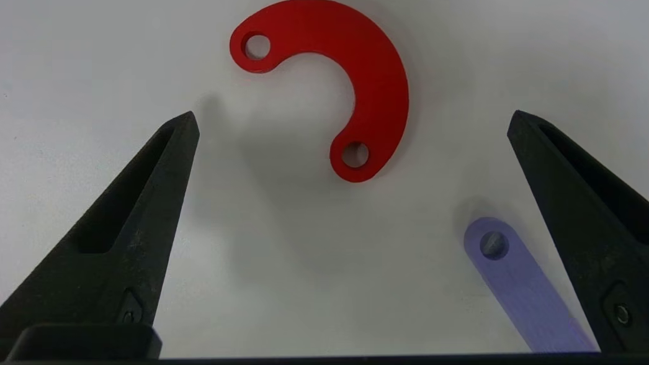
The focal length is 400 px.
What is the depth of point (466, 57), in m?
0.146
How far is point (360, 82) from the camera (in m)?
0.138
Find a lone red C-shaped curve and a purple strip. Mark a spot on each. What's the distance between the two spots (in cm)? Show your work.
Lone red C-shaped curve: at (381, 78), depth ≈ 13.8 cm
Purple strip: at (519, 287), depth ≈ 13.8 cm
Gap in the image plane ≈ 8.7 cm
Depth gap = 13.8 - 13.8 = 0.0 cm
Straight-line distance = √(gap in the image plane² + depth gap²) = √(8.7² + 0.0²) = 8.7 cm
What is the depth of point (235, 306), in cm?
14.3
